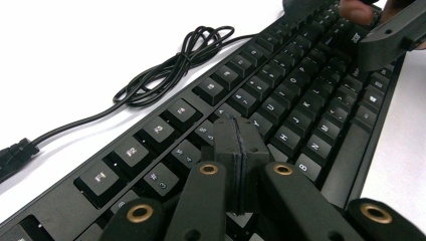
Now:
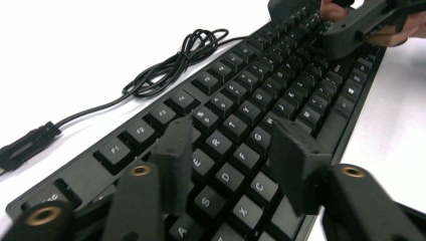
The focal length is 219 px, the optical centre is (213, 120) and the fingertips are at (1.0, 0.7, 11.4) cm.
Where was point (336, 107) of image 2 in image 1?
[357, 119]
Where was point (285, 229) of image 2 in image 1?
out of view
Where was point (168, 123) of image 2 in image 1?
[164, 141]
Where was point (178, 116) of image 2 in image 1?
[176, 133]
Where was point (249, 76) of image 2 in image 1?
[259, 83]
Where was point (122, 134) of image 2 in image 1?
[109, 155]
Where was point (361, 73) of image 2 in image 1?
[382, 78]
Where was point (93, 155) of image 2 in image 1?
[74, 183]
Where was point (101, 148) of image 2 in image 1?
[84, 174]
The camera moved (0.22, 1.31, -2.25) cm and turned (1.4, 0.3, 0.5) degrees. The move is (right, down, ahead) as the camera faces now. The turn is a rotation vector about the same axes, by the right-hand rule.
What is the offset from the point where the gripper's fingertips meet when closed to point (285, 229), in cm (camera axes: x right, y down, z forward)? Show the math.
In image 1: out of view, so can't triangulate
Estimated depth: about 11.9 cm
Right of the camera = (x - centre x) * depth / focal length = (285 - 213) * 11.9 / 219 = 3.9 cm
Down from the camera = (y - centre y) * depth / focal length = (229 - 120) * 11.9 / 219 = 5.9 cm
Offset = (right, down, depth) - fingertips = (3.9, 5.9, 11.9) - (1.0, 0.7, 11.4) = (2.9, 5.2, 0.5) cm
Between the fingers? no
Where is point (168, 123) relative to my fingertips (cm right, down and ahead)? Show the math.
In image 1: (164, 141)
Lens distortion: small
With the camera's turn undone = (164, 141) rotated by (-1.4, -0.3, -0.5) degrees = (163, 147)
Parallax in y = 147 - 123 = 24 px
Pixels from centre = 147 - 120 = 27 px
Depth = (focal length * move down - pixels from centre * move ahead) / parallax = (219 * 1.31 - 27 * (-2.25)) / 24 = (286.89 - (-60.75)) / 24 = 347.64 / 24 = 14.5 cm
Right of the camera = (x - centre x) * depth / focal length = (168 - 213) * 14.5 / 219 = -3.0 cm
Down from the camera = (y - centre y) * depth / focal length = (123 - 120) * 14.5 / 219 = 0.2 cm
Offset = (right, down, depth) - fingertips = (-3.0, 0.2, 14.5) - (1.0, 0.7, 11.4) = (-4.0, -0.5, 3.1) cm
Between the fingers? no
